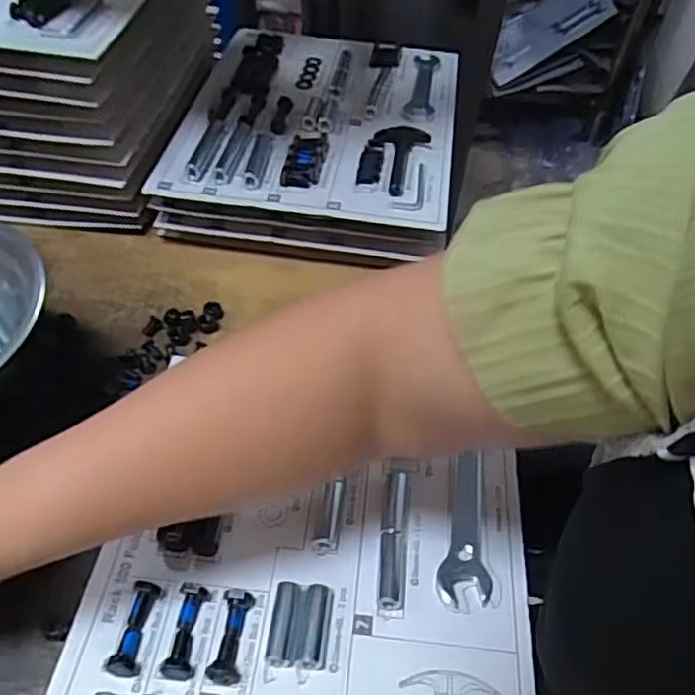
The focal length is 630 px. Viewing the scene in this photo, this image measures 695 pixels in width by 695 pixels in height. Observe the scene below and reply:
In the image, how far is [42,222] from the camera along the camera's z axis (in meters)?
0.655

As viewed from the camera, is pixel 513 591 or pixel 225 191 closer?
pixel 513 591

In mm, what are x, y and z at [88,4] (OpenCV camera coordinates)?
(-228, -300, 594)

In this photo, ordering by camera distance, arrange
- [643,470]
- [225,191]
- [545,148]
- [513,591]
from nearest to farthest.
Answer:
1. [643,470]
2. [513,591]
3. [225,191]
4. [545,148]

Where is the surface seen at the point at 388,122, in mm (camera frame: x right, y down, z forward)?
(44, -238, 705)

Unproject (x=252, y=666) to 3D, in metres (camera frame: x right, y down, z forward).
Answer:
(-0.057, 0.190, 0.362)

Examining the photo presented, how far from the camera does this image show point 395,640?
0.377 m

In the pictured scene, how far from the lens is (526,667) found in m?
0.369

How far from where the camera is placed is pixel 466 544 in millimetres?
419

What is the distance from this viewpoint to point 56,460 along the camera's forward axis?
0.318 meters

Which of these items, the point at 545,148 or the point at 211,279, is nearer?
the point at 211,279

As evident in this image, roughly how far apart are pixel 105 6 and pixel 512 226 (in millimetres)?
497

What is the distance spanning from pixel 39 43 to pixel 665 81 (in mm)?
1962

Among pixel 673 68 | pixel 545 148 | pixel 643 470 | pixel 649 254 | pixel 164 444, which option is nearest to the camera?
pixel 649 254

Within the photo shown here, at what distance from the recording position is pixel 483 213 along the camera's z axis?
0.299 metres

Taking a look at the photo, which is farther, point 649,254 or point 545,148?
point 545,148

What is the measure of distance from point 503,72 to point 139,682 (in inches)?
88.17

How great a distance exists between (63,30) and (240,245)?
0.222 meters

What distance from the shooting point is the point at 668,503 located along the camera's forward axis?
24.0 cm

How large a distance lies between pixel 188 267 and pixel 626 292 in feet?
1.570

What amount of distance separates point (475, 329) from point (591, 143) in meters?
2.305

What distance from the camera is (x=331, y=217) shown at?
594 mm

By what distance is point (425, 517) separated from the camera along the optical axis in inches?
17.12
